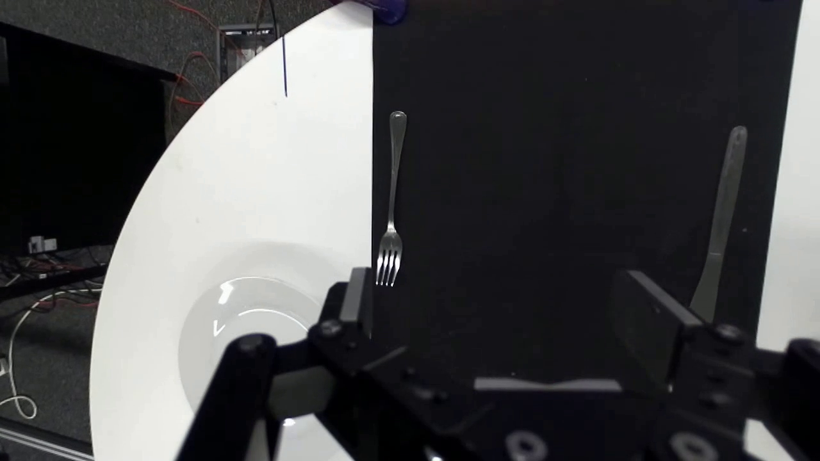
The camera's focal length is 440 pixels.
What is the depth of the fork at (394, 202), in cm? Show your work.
Actual size ≈ 18.7 cm
Edge pixels: (387, 284), (402, 112)
Size in pixels = √((402 − 387)² + (284 − 112)²) = 173 px
Distance = focal length × actual size ÷ size in pixels = 440 × 18.7 ÷ 173 = 47.6 cm
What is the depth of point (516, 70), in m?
0.43
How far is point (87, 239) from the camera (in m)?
1.18
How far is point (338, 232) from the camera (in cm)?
50.0
